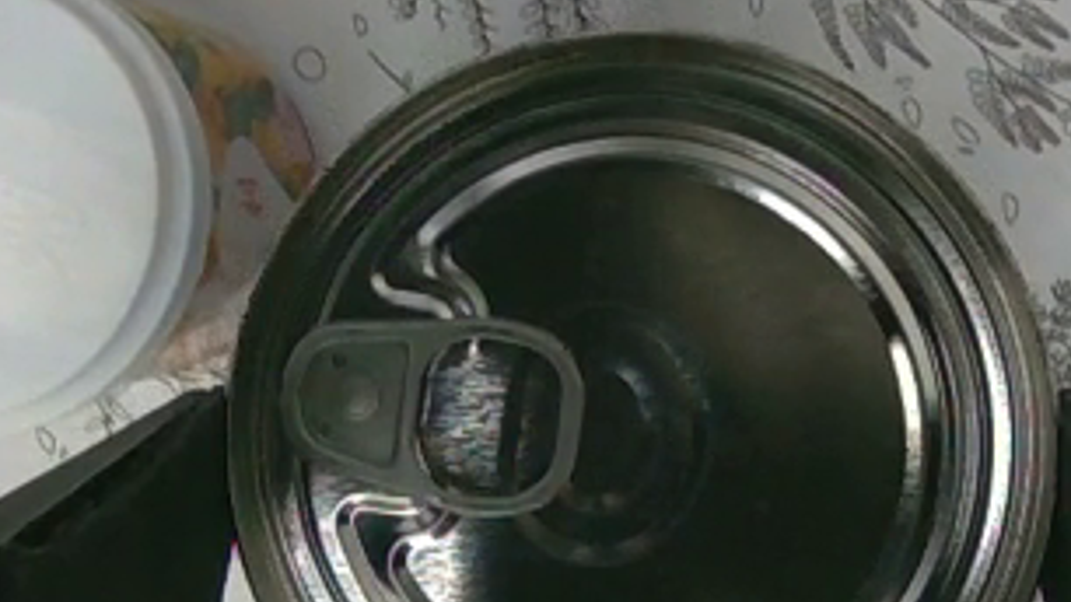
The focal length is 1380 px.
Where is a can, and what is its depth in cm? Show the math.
Location: (642, 386)
Edges: (232, 446), (1048, 446)
Span in the image = 1048 − 232 = 816 px
Real span ≈ 8.2 cm
Distance = focal length × real span / span in the image = 1380 × 8.2 / 816 = 13.9 cm
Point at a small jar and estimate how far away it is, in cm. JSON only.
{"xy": [12, 187], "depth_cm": 18.0}
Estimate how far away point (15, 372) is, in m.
0.18
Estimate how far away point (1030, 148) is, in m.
0.25
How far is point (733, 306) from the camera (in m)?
0.14
